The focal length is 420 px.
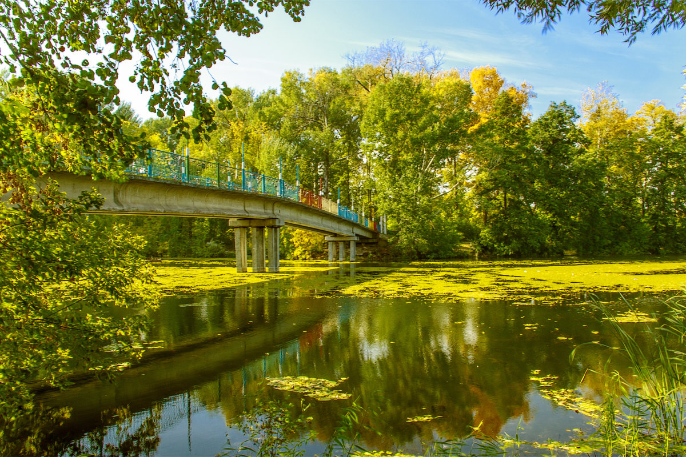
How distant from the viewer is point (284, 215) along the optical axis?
22.1 metres

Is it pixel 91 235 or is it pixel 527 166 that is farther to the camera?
pixel 527 166

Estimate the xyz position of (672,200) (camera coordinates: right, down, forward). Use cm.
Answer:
(2983, -251, 3794)

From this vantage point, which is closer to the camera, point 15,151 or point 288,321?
point 15,151

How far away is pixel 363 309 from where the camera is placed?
34.1 ft

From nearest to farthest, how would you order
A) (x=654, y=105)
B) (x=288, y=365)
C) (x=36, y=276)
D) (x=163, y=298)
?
1. (x=36, y=276)
2. (x=288, y=365)
3. (x=163, y=298)
4. (x=654, y=105)

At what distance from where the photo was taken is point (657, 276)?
16312 mm

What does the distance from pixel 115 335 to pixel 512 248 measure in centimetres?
3390

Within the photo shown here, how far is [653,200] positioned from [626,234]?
3.78m

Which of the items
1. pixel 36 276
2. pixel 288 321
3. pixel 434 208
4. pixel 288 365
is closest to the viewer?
pixel 36 276

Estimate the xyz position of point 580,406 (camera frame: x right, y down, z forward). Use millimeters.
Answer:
(2411, 1807, 4254)

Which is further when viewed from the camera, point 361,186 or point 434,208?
point 361,186

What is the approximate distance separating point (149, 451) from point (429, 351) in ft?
13.7

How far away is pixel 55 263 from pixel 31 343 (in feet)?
2.22

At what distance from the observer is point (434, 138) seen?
1229 inches

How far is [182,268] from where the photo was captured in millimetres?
23422

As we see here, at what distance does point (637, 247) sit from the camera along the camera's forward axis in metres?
37.6

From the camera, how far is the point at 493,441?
358cm

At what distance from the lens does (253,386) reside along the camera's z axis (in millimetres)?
4984

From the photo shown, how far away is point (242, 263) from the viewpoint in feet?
67.9

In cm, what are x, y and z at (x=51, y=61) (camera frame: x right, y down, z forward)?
(-216, -124, 310)

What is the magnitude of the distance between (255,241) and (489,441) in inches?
722

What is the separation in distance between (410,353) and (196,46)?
16.6ft
